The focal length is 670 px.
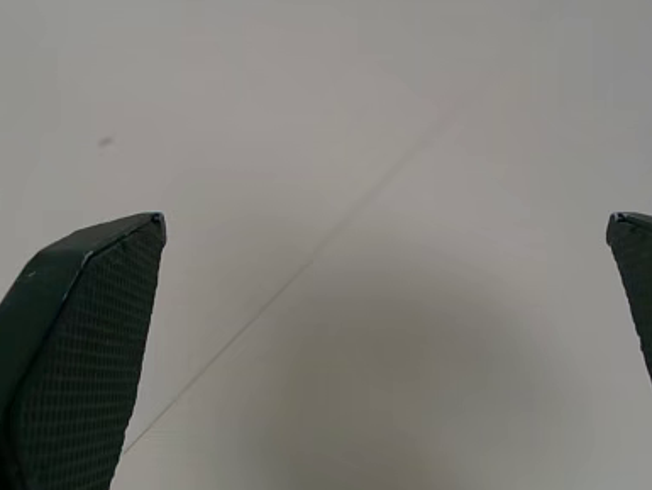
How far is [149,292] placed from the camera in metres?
0.10

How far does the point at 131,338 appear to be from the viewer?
8.8cm

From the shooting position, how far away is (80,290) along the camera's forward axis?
7.2cm

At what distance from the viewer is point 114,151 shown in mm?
350

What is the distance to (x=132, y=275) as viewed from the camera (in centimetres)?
8.9

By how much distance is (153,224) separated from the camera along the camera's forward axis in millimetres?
99

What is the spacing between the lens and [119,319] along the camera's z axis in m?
0.08
